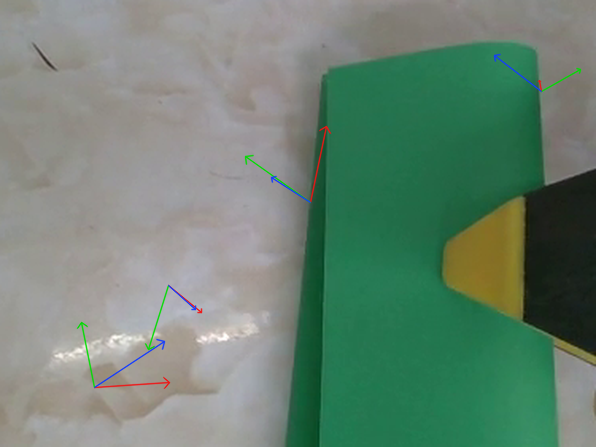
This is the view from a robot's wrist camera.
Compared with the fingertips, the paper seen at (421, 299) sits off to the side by 4.7 centimetres right.
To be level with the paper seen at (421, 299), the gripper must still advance 10.5 centimetres.
